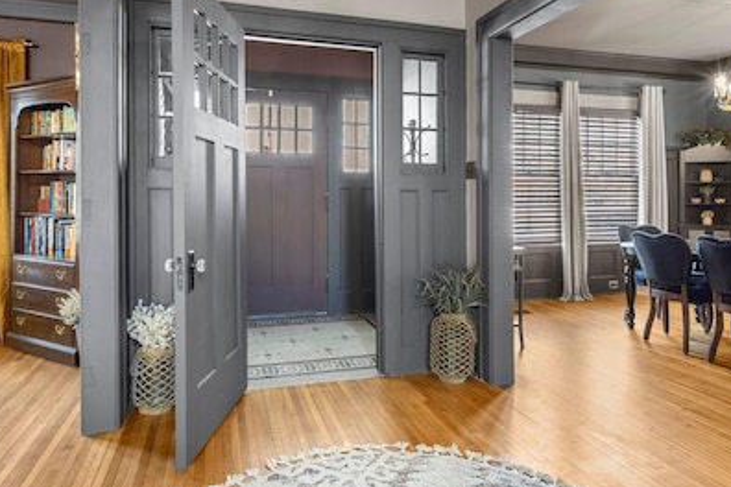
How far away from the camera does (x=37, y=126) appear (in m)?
4.44

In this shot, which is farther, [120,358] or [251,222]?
[251,222]

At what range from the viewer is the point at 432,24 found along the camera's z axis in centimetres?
374

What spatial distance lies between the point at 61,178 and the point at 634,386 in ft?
15.1

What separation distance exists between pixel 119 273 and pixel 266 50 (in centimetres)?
291

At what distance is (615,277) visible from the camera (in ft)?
22.1

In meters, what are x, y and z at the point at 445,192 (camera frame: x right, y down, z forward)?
(0.57, -0.37, 3.84)

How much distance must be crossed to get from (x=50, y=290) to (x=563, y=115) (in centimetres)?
551

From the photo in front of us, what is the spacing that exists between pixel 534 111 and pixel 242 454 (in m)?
5.11

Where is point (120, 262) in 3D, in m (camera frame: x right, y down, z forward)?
(-1.33, 0.10, 3.03)

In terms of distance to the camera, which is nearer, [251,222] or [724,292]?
[724,292]

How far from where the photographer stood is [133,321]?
10.2ft

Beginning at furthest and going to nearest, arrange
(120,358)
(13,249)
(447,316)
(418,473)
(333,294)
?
(333,294) → (13,249) → (447,316) → (120,358) → (418,473)

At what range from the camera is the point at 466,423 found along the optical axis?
120 inches

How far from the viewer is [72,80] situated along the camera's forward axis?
13.3ft

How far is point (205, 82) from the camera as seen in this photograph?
2749 mm

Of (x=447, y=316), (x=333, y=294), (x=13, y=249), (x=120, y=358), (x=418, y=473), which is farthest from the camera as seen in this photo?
(x=333, y=294)

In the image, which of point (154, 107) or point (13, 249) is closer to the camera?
point (154, 107)

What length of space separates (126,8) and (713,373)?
4466mm

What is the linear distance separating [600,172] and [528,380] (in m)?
3.85

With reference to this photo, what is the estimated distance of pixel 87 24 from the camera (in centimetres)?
283

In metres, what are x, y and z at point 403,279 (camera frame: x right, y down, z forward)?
(0.26, 0.23, 3.77)

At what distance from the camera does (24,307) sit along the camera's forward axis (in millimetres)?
4443
